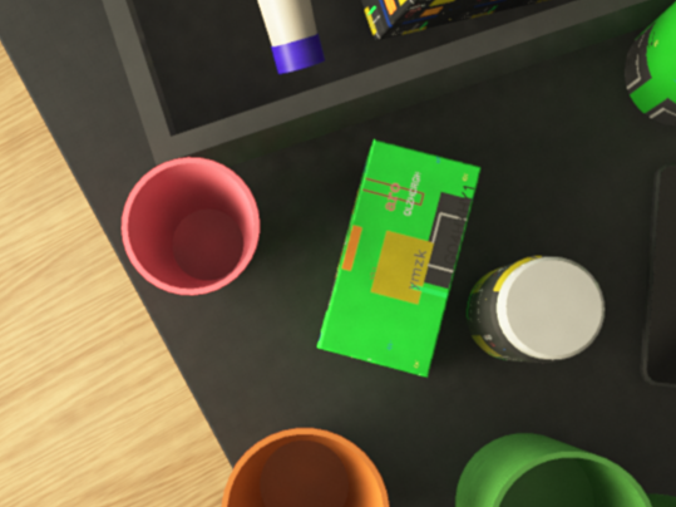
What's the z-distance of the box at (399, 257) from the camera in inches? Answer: 22.8
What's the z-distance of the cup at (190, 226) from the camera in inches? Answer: 25.4
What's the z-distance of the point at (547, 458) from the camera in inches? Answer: 21.1
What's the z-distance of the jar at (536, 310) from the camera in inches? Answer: 21.4
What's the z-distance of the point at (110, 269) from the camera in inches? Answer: 52.0
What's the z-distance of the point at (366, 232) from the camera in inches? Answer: 22.9
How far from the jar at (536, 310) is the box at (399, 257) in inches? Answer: 3.4
